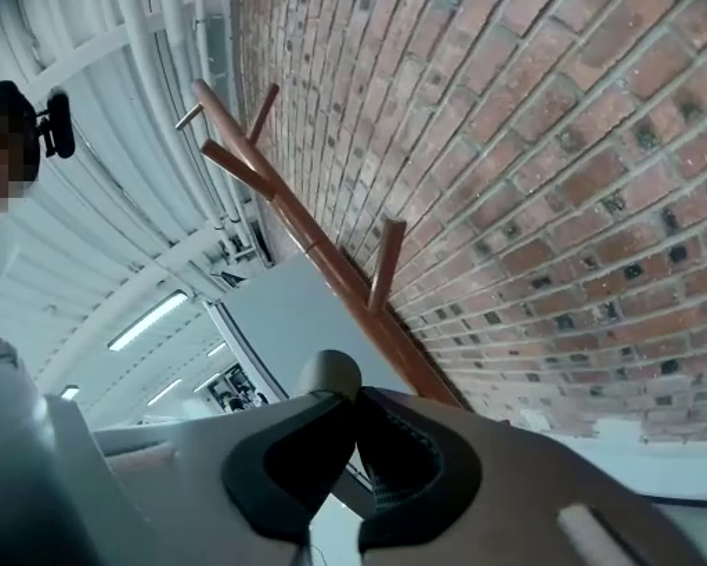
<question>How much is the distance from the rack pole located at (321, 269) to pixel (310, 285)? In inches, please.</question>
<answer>23.6 inches.</answer>
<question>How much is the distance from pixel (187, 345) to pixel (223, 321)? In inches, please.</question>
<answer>180.5 inches.</answer>
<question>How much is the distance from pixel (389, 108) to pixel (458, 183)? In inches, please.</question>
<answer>8.8 inches.</answer>
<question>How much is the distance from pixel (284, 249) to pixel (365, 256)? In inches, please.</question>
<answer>53.9 inches.</answer>
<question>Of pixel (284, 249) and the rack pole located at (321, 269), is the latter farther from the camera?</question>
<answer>No.</answer>
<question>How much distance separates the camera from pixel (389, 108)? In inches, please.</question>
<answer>14.6 inches.</answer>
